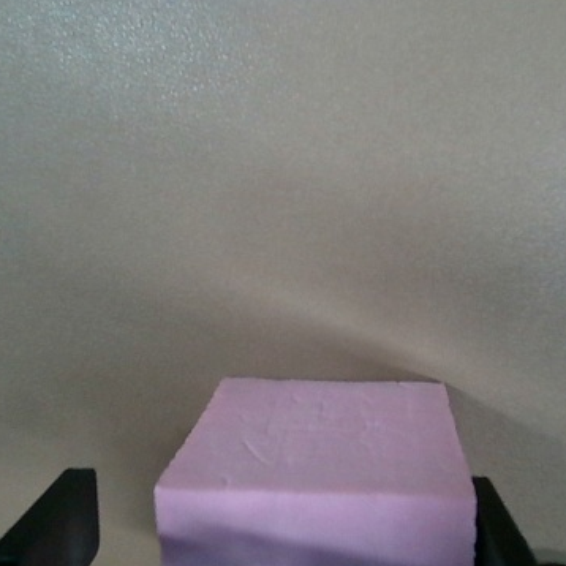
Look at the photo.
<question>how far r the fingers from the cube at [312, 471]
a: 11 cm
b: 5 cm
c: 7 cm</question>
<answer>b</answer>
